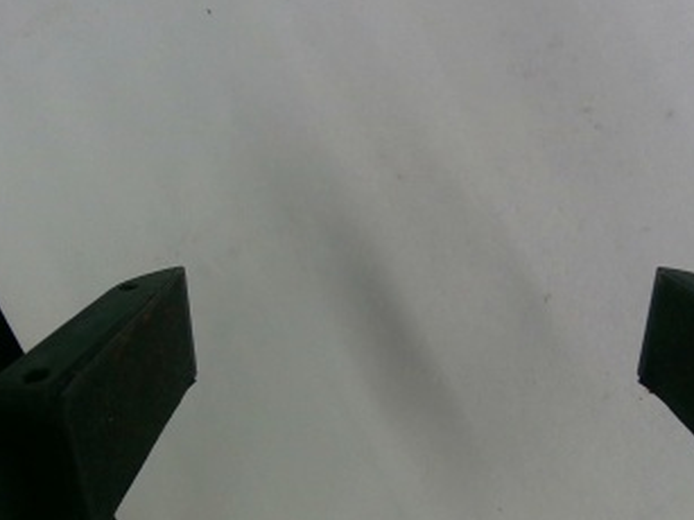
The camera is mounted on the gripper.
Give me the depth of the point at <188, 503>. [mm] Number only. 170
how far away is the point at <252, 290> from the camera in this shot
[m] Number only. 0.161
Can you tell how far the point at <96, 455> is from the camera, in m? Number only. 0.064
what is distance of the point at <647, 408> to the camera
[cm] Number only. 14.7
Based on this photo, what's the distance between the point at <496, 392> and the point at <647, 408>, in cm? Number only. 4.7
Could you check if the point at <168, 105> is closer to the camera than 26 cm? Yes
